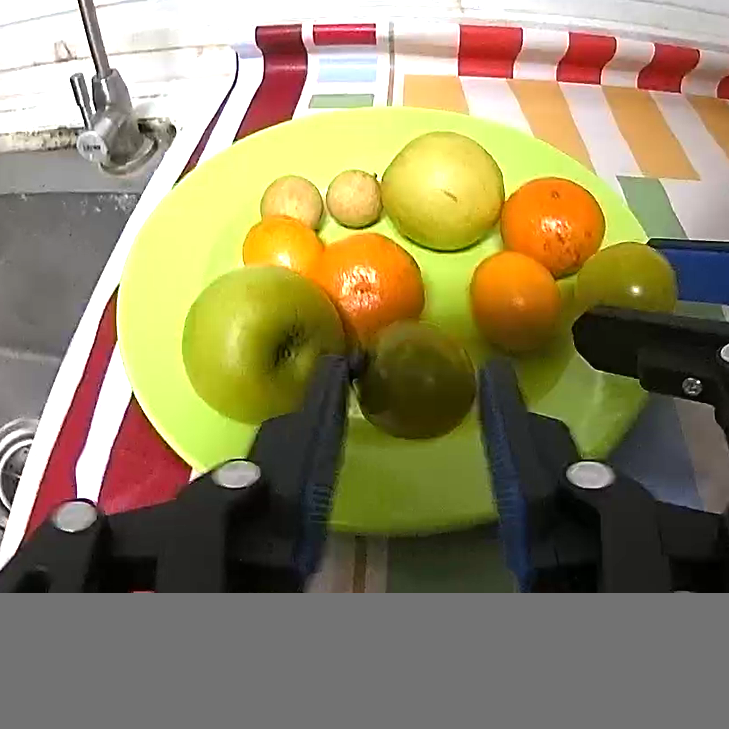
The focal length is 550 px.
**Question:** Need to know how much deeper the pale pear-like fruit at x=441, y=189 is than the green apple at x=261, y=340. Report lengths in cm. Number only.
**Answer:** 5.8

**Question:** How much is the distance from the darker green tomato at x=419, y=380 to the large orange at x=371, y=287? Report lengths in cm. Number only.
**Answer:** 7.0

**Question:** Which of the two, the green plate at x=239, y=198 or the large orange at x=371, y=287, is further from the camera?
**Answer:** green plate

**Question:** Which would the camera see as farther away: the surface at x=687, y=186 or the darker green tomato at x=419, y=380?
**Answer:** surface at x=687, y=186

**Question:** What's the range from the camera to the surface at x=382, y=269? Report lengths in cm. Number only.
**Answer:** 18.6

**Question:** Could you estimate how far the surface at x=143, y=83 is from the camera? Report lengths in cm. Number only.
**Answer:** 37.0

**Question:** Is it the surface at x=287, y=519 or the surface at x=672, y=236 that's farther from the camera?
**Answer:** surface at x=672, y=236

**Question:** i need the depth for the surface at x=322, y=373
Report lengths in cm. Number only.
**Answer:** 11.6

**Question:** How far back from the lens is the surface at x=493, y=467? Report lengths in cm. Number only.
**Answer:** 9.7

